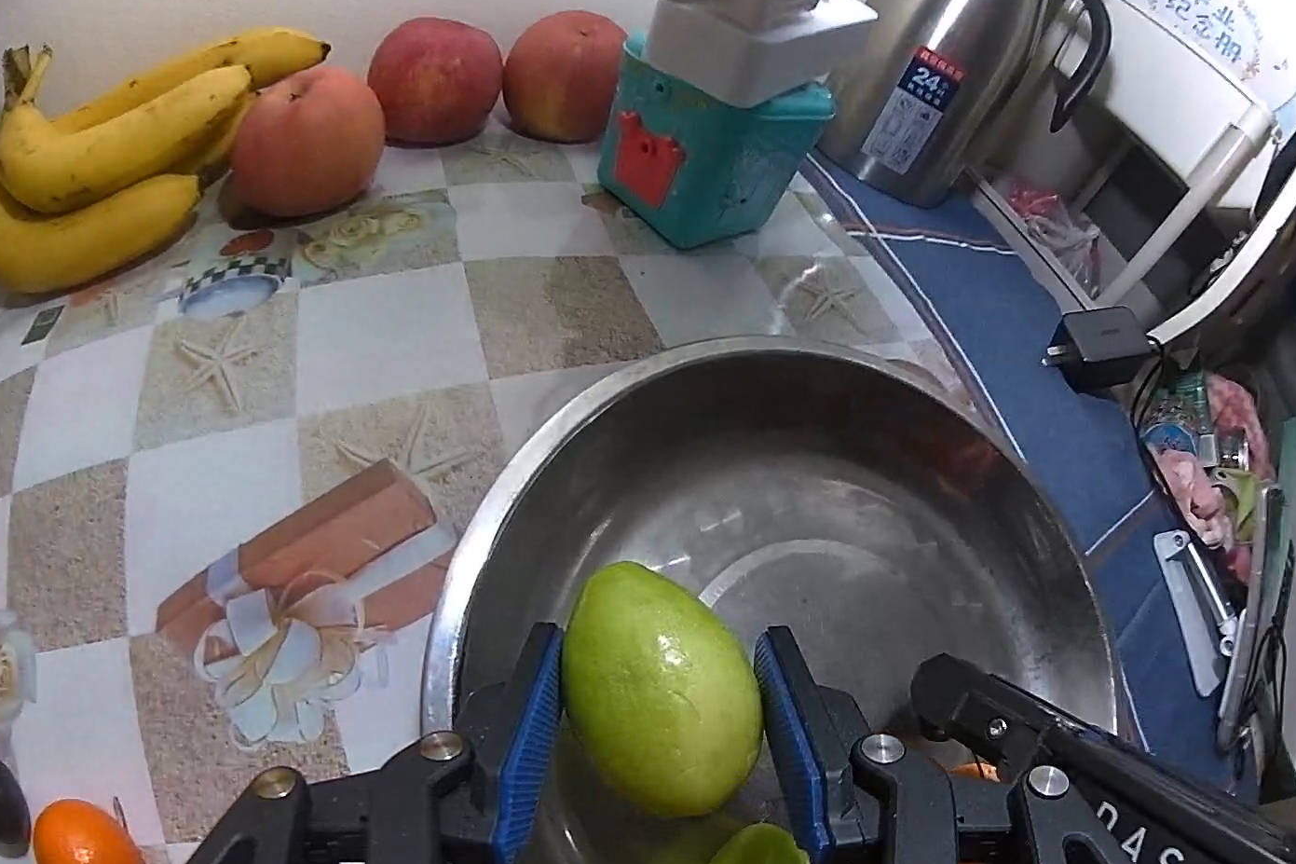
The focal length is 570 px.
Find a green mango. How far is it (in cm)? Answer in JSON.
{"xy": [660, 685], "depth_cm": 9.6}
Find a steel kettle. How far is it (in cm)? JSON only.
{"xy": [953, 56], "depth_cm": 25.8}
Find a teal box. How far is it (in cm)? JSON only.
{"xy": [711, 149], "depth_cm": 19.9}
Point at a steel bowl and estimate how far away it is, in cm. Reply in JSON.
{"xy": [739, 429], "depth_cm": 19.1}
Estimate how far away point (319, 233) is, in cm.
19.7
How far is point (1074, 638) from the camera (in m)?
0.174
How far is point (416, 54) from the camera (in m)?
0.202
